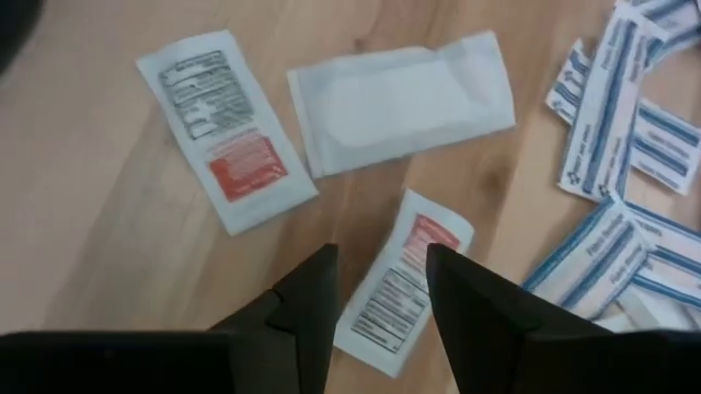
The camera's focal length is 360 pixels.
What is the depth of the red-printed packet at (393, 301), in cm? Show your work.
Actual size: about 6.3 cm
Endpoints: (363, 361), (443, 207)
Size in the image = sqrt((443 - 363)^2 + (361 - 207)^2) = 174 px
Depth = focal length * actual size / size in the image = 360 * 6.3 / 174 = 13.0 cm
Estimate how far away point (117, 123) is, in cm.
10.9
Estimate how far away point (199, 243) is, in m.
0.112
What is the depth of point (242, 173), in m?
0.117
